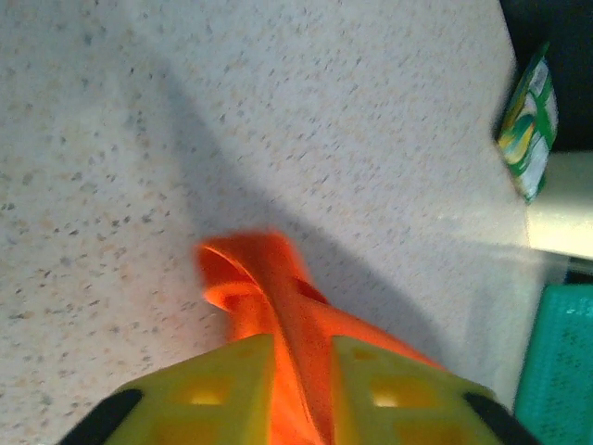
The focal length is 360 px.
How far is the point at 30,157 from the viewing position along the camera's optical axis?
0.397 feet

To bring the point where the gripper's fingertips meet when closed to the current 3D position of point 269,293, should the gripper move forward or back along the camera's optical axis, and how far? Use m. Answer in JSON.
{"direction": "forward", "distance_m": 0.074}

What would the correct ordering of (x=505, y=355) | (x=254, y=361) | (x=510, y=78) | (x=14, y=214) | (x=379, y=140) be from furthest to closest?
(x=505, y=355)
(x=510, y=78)
(x=379, y=140)
(x=14, y=214)
(x=254, y=361)

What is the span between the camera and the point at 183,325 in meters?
0.168

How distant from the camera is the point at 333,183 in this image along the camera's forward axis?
22.7 cm

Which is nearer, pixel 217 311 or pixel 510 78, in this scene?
pixel 217 311

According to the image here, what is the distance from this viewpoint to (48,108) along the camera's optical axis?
0.123m

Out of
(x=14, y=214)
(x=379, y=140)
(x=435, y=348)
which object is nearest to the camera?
(x=14, y=214)

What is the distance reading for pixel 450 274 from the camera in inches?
14.37

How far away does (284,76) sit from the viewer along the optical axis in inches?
7.49

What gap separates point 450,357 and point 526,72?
1.090 feet

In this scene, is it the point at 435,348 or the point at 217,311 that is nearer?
the point at 217,311

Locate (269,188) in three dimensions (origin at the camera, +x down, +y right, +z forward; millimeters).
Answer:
(-18, -15, 192)

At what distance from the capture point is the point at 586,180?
478 mm

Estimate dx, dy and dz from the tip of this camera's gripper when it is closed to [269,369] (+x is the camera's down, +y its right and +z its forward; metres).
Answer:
(0.001, -0.008, -0.008)

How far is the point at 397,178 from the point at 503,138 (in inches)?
7.68

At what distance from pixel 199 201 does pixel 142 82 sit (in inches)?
2.13

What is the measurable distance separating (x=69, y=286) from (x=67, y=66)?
0.079 metres

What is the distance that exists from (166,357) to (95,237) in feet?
0.210

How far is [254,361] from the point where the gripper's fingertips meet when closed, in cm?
2.2

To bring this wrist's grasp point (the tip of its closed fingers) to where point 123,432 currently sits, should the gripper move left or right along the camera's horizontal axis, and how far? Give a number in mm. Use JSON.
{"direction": "left", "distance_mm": 27}

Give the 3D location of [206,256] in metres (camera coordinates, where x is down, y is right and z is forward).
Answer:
(0.016, -0.043, 0.171)

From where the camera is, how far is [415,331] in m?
0.328

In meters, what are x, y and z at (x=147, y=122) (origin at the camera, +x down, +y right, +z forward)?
(-0.040, -0.060, 0.146)

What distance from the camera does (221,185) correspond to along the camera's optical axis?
0.567ft

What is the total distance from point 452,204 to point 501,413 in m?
0.317

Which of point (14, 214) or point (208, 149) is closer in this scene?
point (14, 214)
